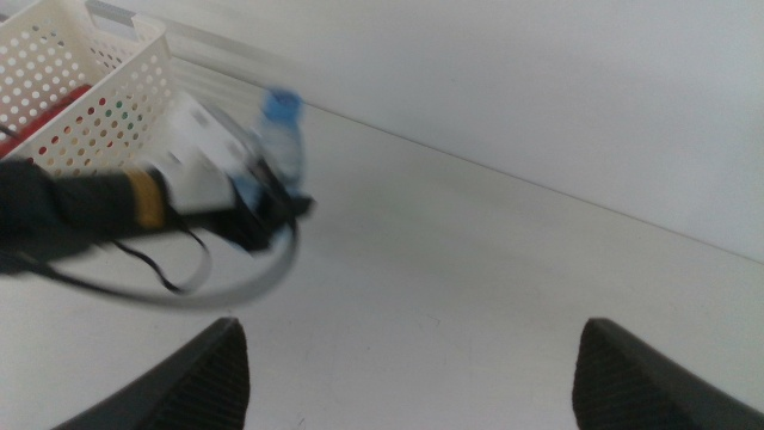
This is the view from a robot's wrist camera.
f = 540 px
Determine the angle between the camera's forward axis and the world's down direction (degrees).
39 deg.
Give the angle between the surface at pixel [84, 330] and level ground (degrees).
0 deg.
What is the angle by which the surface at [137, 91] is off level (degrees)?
84 deg.
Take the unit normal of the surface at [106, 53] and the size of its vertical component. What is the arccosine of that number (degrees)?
88 deg.
